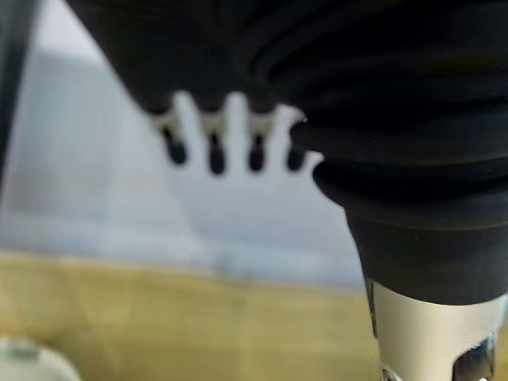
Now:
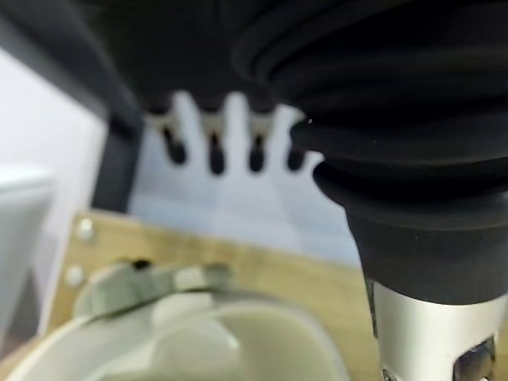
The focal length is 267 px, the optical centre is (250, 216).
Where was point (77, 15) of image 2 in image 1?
on the gripper
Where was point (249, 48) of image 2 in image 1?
on the gripper
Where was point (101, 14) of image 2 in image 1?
on the gripper
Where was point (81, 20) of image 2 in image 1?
on the gripper
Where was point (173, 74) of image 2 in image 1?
on the gripper
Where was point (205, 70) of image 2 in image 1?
on the gripper
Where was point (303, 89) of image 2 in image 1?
on the gripper
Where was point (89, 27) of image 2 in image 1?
on the gripper
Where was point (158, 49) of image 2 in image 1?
on the gripper
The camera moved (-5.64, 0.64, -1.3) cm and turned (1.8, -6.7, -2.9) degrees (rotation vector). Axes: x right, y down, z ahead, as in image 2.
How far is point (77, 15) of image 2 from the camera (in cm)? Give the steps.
Same point in image 1: it moves with the camera, so can't triangulate
Estimated depth ≈ 7.1 cm
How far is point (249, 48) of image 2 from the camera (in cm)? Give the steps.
Same point in image 1: it moves with the camera, so can't triangulate
Estimated depth ≈ 6.5 cm
